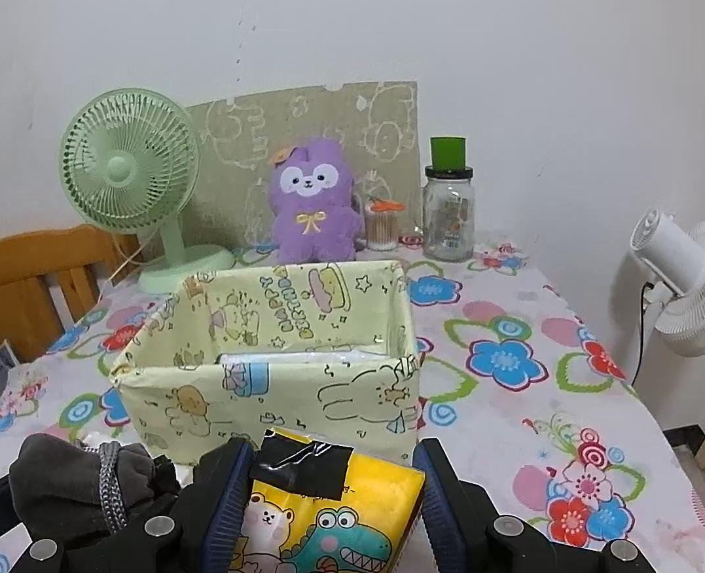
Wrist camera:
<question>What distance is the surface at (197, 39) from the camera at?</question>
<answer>589 millimetres</answer>
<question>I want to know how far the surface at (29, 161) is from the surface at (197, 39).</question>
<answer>459 millimetres</answer>
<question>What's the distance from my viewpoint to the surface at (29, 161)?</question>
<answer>650 millimetres</answer>
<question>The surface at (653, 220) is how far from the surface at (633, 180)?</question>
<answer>142 millimetres</answer>
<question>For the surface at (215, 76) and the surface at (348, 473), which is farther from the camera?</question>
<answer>The surface at (215, 76)</answer>
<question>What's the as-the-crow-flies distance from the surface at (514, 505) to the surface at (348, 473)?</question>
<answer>185 millimetres</answer>
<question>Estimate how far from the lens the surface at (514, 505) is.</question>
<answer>220 millimetres</answer>
